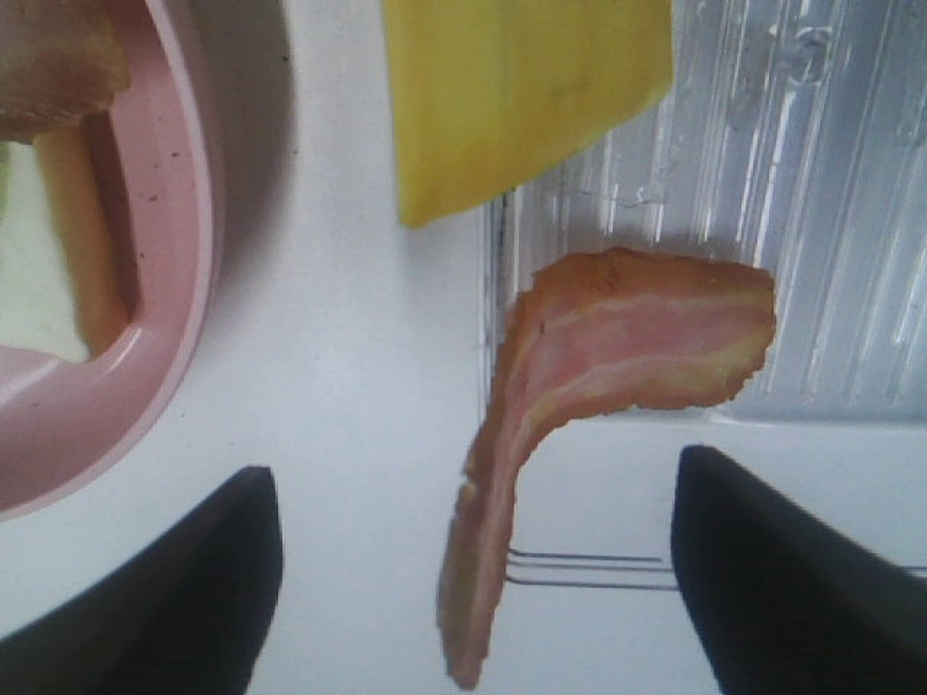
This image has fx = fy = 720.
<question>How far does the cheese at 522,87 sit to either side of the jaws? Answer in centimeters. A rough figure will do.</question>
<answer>Right 1 cm</answer>
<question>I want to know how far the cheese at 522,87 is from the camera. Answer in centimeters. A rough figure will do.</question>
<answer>11 cm</answer>
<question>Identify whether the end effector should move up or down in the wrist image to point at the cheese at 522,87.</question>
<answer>Up</answer>
